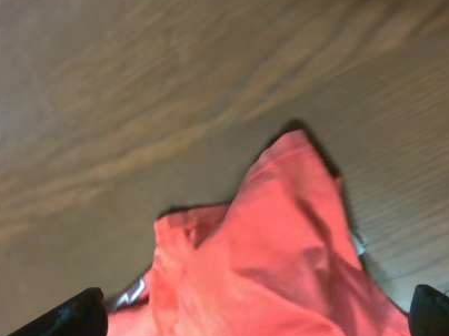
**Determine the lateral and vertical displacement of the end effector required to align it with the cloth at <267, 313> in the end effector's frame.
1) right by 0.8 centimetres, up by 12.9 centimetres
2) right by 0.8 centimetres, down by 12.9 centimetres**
2

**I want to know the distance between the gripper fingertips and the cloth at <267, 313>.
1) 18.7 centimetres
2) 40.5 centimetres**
1

